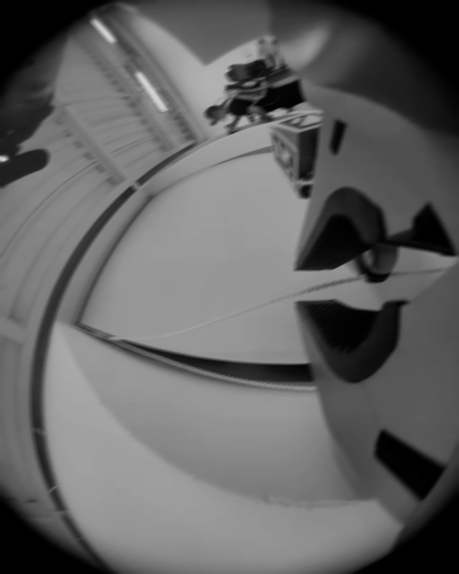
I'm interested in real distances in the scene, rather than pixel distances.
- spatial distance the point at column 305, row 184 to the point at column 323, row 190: 0.129 meters
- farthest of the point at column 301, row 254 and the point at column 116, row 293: the point at column 116, row 293
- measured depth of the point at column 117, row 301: 0.429 meters
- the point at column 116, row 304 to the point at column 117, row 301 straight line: 0.014 meters
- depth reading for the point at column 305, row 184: 0.123 meters
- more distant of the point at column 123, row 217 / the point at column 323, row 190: the point at column 123, row 217
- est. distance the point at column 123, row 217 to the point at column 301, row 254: 1.419 meters
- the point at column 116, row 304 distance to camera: 0.428 meters
